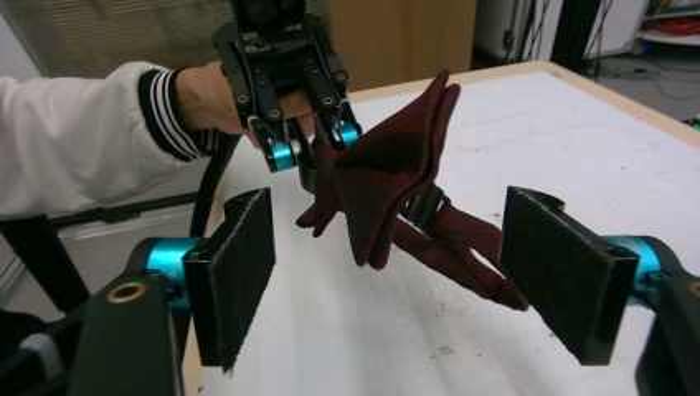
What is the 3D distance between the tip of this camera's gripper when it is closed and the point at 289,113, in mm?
152

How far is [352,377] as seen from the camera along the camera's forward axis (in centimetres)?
22.8

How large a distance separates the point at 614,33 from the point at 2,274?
120.41 inches

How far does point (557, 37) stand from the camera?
1236 millimetres

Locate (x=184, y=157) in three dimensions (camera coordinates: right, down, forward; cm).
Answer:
(-15.2, -3.6, 32.7)

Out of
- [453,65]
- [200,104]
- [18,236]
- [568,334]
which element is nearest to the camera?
[568,334]

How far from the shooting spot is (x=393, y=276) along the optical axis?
0.287m

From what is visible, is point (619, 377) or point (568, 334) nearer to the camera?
point (568, 334)

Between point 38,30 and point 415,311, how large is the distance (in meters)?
2.424

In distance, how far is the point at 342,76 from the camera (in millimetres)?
220

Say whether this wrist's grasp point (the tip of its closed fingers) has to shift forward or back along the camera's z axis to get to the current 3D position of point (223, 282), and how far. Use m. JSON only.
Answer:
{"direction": "back", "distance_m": 0.041}

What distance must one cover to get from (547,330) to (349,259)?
0.153 meters

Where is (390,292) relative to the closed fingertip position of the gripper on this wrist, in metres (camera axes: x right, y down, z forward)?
(0.022, 0.067, 0.163)

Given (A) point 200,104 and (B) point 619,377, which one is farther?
(A) point 200,104

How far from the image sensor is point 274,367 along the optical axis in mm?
239

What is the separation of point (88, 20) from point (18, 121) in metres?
2.029

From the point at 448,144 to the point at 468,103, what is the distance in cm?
12.2

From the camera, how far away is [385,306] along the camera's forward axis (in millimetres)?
266

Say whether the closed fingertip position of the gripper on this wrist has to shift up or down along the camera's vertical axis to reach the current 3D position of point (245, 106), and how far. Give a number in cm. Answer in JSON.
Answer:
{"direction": "up", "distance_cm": 5.8}

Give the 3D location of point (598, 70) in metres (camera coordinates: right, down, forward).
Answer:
(1.430, -0.733, 2.055)

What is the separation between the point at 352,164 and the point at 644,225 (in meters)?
0.307

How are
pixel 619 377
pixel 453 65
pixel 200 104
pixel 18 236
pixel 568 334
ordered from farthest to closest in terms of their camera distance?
1. pixel 453 65
2. pixel 18 236
3. pixel 200 104
4. pixel 619 377
5. pixel 568 334

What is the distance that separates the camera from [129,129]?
12.14 inches

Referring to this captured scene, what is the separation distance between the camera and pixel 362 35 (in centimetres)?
174.8

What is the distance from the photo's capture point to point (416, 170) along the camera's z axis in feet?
0.306

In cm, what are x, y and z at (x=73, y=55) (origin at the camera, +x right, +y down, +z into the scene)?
(-148.0, -75.7, 189.9)
